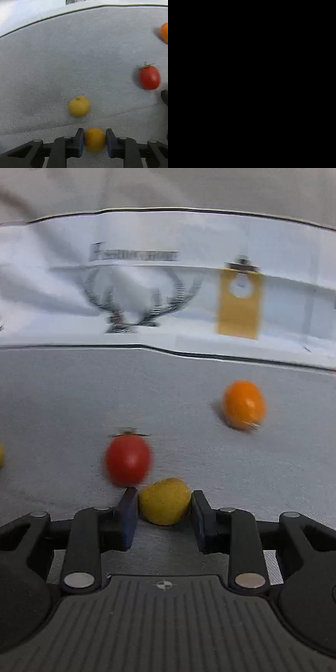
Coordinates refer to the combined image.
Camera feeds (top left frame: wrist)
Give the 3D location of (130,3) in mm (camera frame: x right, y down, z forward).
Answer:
(88, -165, 231)

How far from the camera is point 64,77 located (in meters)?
0.182

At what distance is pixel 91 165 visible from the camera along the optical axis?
136 millimetres

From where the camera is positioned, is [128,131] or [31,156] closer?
[31,156]

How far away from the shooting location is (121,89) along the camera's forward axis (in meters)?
0.170

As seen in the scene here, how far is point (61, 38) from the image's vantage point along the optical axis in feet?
0.689

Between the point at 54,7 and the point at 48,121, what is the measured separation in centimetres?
22.1

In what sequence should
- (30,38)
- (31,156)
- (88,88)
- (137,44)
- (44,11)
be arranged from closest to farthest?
(31,156) < (88,88) < (137,44) < (30,38) < (44,11)

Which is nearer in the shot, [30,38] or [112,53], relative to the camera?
[112,53]

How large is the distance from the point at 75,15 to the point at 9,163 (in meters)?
0.239

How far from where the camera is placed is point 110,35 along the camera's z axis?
0.205 m

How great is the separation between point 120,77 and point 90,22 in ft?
0.363

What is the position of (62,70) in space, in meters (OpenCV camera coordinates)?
(-0.029, -0.019, 0.187)

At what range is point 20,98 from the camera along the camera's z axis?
176mm

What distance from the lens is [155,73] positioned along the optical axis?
0.153 m

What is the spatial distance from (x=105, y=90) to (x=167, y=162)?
12.3 cm

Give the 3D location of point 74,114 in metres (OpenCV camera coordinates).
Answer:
(-0.012, 0.035, 0.158)

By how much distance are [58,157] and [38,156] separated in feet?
0.055

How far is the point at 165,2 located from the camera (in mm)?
229

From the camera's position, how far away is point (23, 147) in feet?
0.264

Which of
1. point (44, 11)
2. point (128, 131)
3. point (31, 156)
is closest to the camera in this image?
point (31, 156)

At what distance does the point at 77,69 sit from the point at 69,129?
7.9 cm

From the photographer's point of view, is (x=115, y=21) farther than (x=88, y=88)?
Yes
